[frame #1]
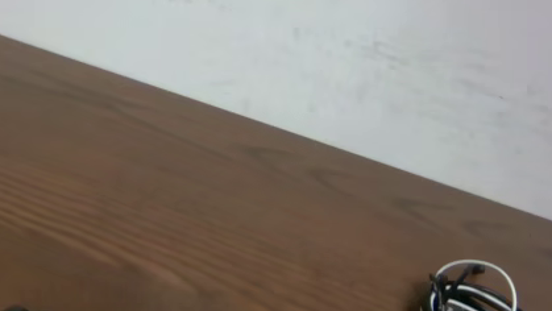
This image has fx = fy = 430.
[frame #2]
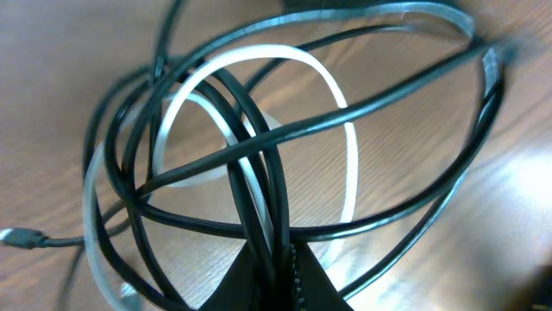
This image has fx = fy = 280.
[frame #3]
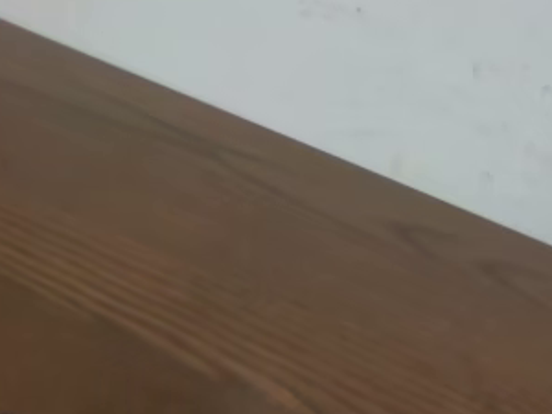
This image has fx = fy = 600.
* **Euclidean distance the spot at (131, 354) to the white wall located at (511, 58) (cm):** 42.2
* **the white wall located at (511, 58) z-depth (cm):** 53.8
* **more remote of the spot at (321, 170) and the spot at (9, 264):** spot at (321, 170)
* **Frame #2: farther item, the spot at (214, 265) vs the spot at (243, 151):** spot at (214, 265)
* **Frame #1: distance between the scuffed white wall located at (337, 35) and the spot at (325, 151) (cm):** 15.3
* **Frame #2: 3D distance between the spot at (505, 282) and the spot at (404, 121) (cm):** 23.5
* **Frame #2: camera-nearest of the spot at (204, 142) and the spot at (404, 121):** spot at (204, 142)
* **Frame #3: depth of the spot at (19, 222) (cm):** 39.8
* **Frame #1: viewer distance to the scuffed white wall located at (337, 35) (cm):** 56.6
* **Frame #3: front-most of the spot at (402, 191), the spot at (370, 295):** spot at (370, 295)
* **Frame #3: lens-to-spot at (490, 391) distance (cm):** 37.2
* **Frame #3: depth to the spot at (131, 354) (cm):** 32.5
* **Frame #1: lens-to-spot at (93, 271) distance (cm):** 29.4
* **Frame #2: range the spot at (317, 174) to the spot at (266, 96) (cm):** 10.7
